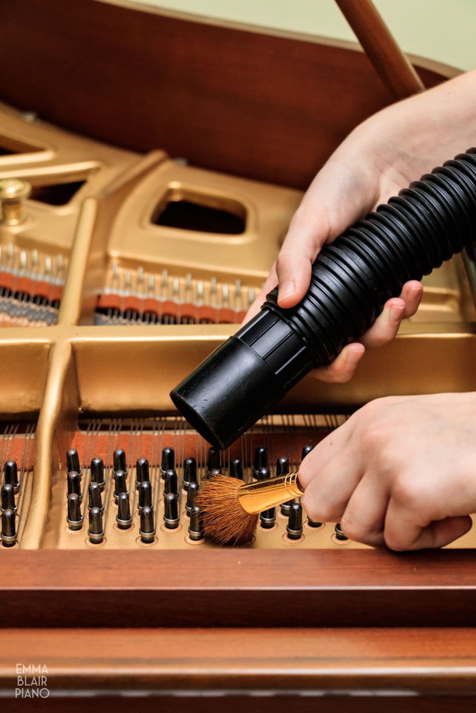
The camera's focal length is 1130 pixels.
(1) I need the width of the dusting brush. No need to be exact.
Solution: 4 centimeters
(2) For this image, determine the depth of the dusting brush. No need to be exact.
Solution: 59 centimeters
